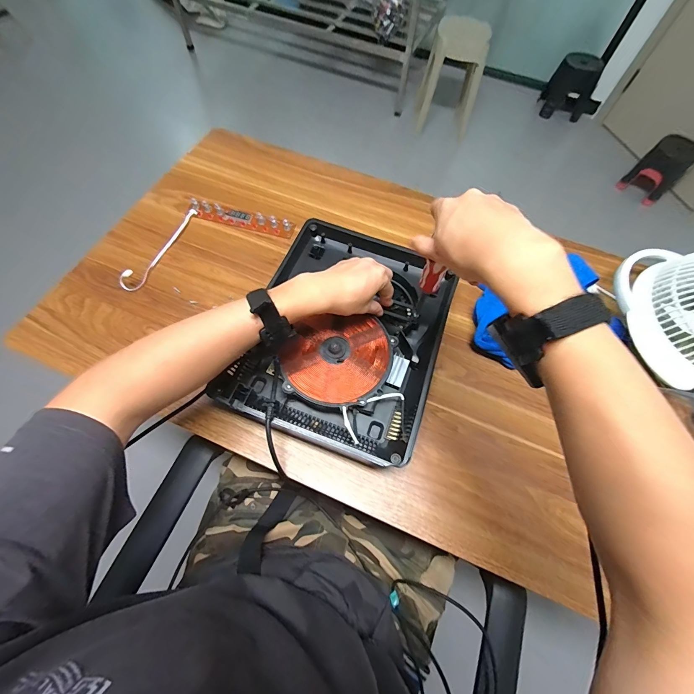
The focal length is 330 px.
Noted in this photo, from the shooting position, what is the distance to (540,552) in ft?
1.353

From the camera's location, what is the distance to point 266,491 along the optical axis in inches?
23.09

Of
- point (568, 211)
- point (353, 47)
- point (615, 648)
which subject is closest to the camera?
point (615, 648)

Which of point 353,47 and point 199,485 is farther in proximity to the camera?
point 353,47

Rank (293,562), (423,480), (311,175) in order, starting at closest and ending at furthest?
1. (423,480)
2. (293,562)
3. (311,175)

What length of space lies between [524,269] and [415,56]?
222.9 centimetres

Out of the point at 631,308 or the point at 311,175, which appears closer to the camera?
the point at 631,308

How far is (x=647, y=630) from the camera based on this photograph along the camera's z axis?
181 millimetres

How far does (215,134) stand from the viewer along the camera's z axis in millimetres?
704

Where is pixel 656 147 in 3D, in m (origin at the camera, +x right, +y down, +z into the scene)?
(1.716, -1.107, 1.842)

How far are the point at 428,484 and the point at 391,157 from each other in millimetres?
2164

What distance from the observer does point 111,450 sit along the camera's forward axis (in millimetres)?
285

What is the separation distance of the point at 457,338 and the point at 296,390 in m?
0.277

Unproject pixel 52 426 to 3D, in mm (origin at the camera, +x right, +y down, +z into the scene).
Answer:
(-239, 65, 269)

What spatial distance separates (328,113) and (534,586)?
255.2 cm

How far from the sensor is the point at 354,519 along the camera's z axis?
0.595 m

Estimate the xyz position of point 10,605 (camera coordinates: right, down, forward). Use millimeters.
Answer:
(-218, 167, 215)

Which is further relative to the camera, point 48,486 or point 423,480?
point 423,480

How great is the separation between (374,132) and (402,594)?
2.354m

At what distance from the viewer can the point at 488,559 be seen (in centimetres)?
41.2

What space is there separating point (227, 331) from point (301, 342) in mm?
136

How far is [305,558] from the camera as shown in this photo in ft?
1.695

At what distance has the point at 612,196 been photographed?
6.788 feet
